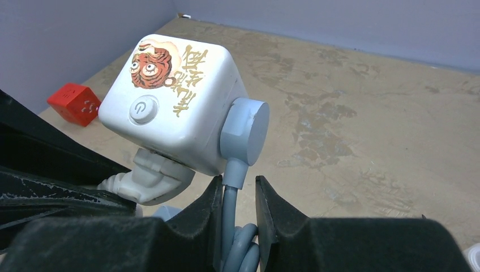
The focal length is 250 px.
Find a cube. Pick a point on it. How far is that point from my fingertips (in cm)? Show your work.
Where the fingertips would meet: pixel (241, 183), depth: about 14.8 cm
Cube: pixel (74, 101), depth: about 45.9 cm
Ahead = object depth - fingertip depth = 45.9 - 14.8 = 31.1 cm
Right of the fingertips: about -31.9 cm
Down from the fingertips: about -9.7 cm
Distance = sqrt(ahead^2 + right^2 + down^2) = sqrt(31.1^2 + (-31.9)^2 + (-9.7)^2) = 45.6 cm
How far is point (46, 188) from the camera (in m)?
0.11
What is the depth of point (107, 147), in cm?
44.8
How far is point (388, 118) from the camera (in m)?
0.41
